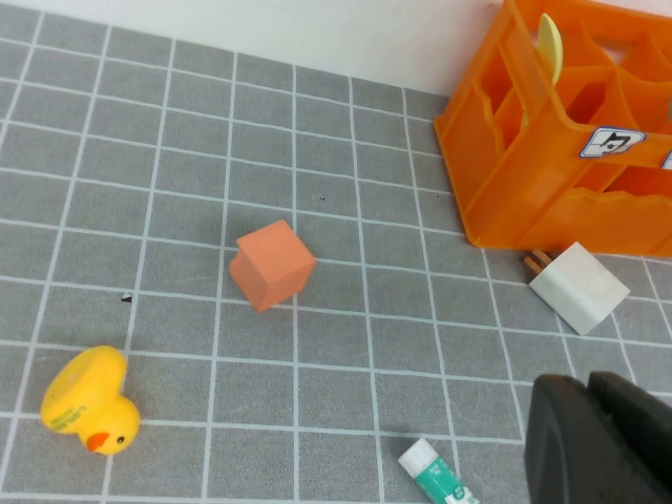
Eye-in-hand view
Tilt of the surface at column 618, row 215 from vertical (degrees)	3 degrees
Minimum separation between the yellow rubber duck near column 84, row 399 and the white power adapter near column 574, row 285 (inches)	11.3 inches
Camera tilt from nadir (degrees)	38 degrees
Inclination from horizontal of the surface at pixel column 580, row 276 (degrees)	6 degrees
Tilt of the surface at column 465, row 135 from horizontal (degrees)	89 degrees
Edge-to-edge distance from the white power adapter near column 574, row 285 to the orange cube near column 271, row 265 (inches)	6.8 inches
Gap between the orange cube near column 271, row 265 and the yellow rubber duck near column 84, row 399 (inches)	3.5 inches
